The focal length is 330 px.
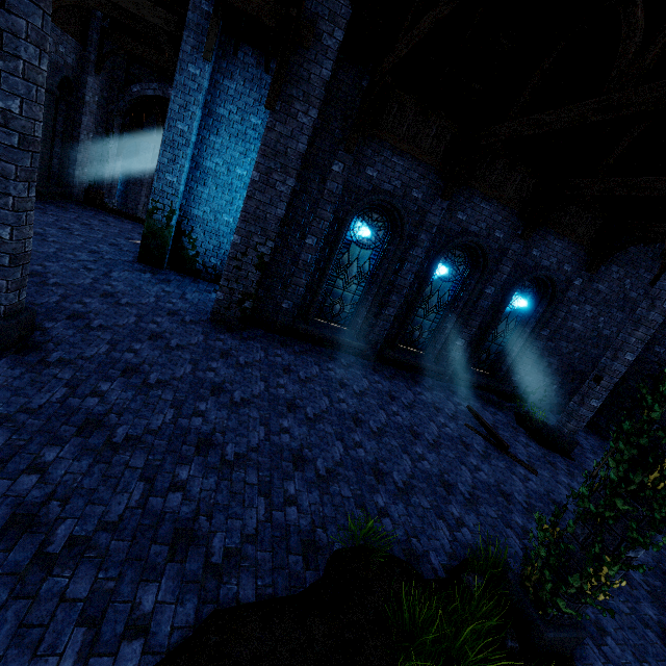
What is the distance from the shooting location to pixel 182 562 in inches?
136

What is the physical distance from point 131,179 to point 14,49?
73.3ft

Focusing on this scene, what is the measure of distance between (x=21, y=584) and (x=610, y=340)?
54.5 feet

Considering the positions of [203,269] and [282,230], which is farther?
[203,269]

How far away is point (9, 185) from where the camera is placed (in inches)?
175

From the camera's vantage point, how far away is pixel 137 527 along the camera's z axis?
141 inches

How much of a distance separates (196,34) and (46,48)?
260 inches

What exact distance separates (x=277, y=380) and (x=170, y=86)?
17175 millimetres

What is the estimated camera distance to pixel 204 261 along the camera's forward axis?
1168cm

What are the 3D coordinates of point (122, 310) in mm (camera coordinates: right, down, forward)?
(-4882, -518, 7715)

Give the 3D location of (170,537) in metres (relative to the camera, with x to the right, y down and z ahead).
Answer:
(-1.77, 2.22, 3.62)

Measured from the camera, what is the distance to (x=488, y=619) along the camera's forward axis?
3.93 metres

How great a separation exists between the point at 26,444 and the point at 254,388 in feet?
11.7

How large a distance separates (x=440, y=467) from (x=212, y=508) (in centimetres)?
466

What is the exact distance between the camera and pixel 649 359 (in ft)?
41.5

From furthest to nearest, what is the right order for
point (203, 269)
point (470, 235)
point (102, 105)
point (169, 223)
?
point (102, 105)
point (203, 269)
point (169, 223)
point (470, 235)

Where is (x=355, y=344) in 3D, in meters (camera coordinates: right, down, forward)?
(0.69, 0.37, 10.26)

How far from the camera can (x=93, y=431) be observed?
446 centimetres

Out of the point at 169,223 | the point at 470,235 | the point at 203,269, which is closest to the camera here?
the point at 470,235

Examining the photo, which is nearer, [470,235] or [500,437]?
[500,437]

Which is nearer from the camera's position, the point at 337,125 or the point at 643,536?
the point at 643,536

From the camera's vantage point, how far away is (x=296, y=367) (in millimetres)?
8477

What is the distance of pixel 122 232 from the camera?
531 inches
